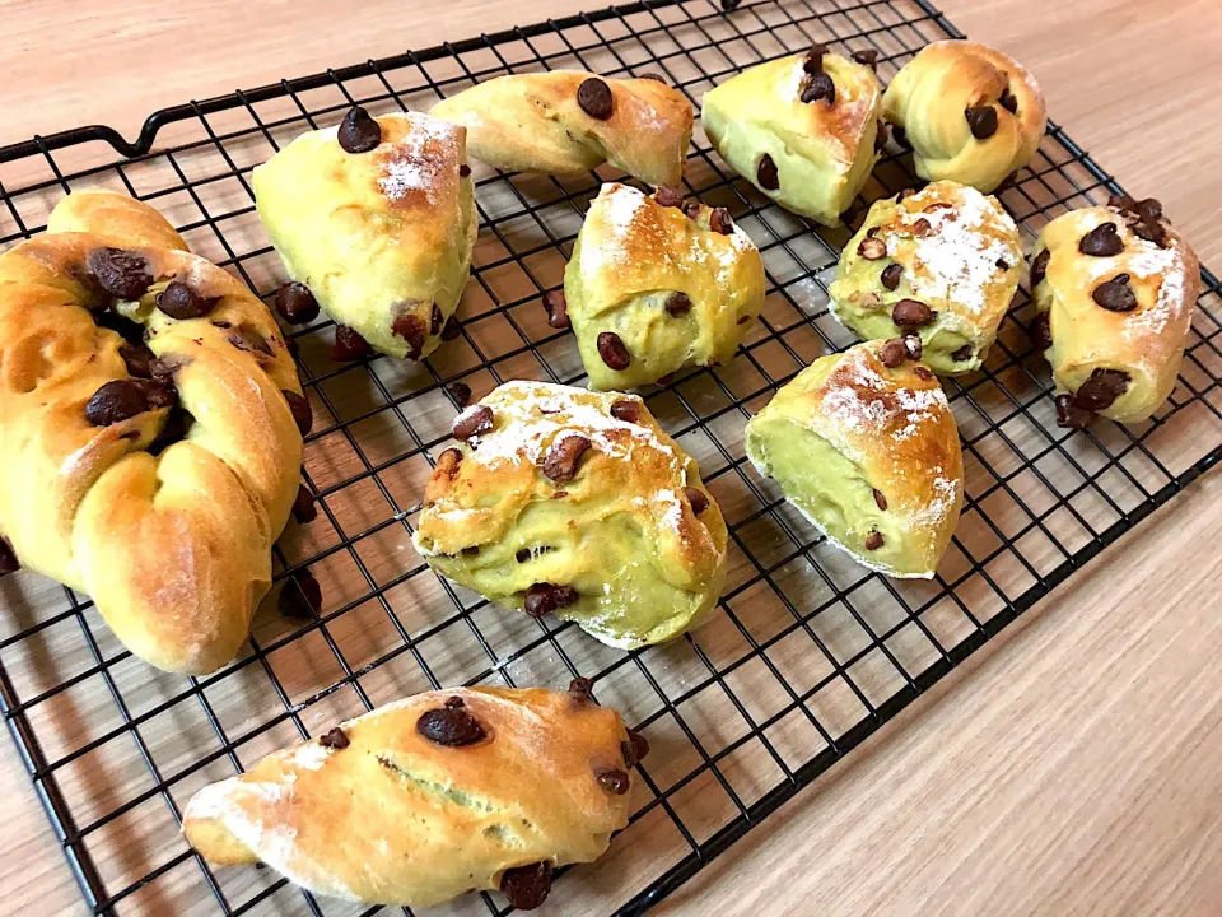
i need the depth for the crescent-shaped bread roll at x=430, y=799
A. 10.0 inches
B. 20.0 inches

A

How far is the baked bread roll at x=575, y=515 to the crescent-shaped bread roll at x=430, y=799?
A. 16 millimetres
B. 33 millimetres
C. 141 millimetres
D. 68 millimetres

D

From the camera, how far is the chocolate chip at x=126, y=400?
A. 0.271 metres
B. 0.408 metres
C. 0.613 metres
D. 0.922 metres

A

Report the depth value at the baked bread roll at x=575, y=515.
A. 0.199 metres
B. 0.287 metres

B

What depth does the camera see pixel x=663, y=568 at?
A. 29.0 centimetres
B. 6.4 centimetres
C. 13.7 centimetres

A

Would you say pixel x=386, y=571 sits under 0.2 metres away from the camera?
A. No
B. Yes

A

